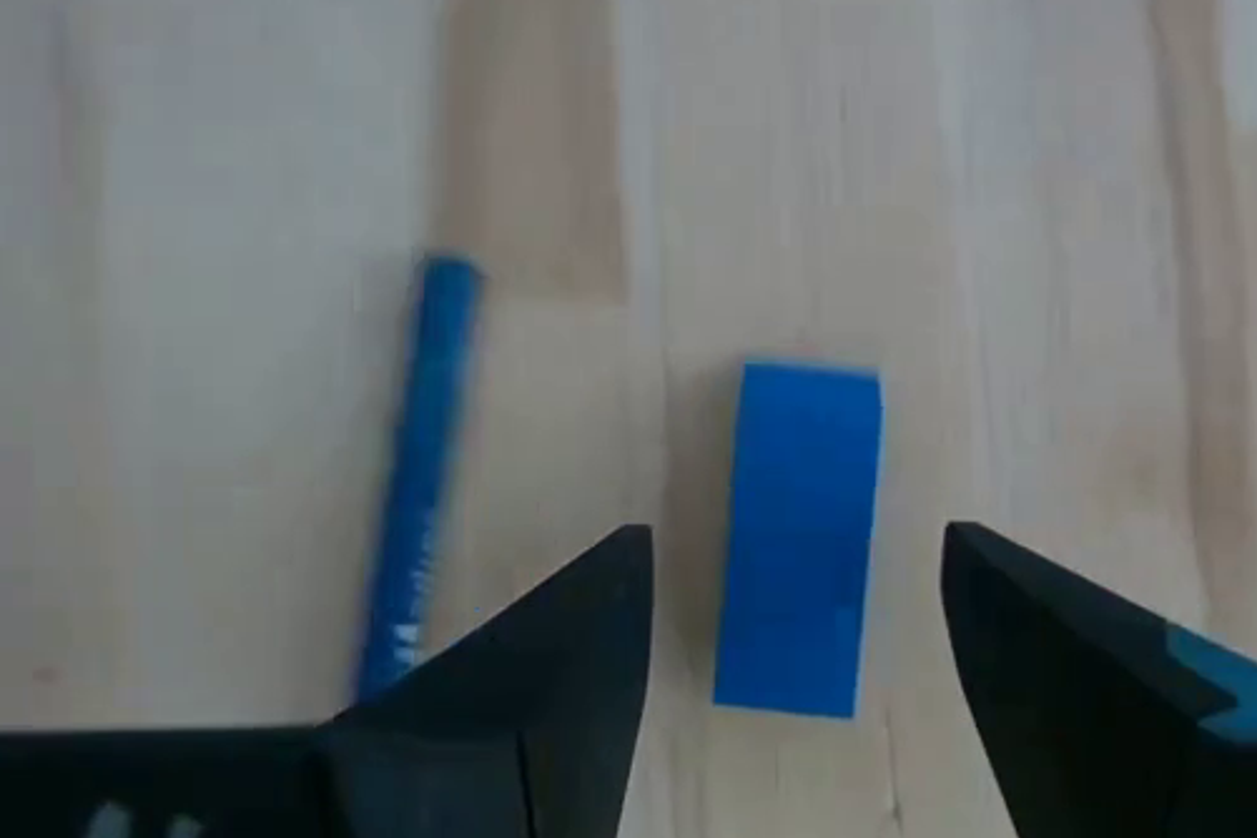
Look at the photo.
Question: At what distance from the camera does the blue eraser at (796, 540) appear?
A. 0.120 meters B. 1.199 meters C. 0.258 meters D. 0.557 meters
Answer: A. 0.120 meters

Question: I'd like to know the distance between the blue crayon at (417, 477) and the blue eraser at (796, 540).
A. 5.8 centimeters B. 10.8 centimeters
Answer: A. 5.8 centimeters

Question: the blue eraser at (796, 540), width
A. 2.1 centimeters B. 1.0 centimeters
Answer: A. 2.1 centimeters

